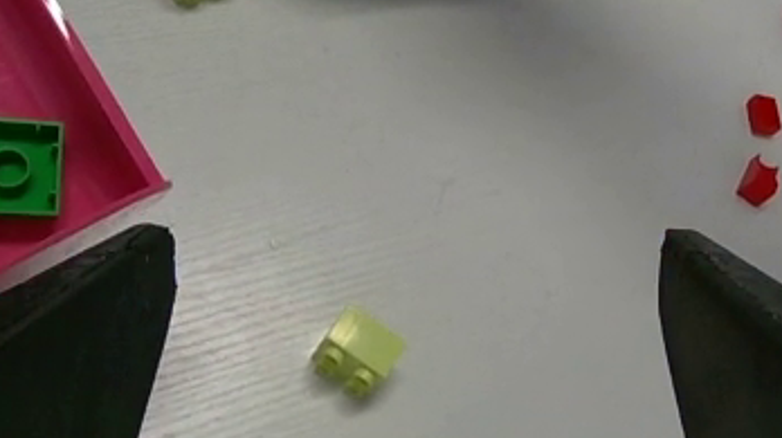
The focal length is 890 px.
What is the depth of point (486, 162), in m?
0.49
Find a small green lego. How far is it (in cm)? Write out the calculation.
Pixel: (358, 351)
Endpoints: (328, 334), (386, 373)
Size in the image = √((386 - 328)² + (373 - 334)²) = 70 px
Real size ≈ 3.0 cm
Depth = focal length · real size / size in the image = 890 · 3.0 / 70 = 38.1 cm
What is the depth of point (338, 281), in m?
0.43
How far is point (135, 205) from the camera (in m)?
0.27
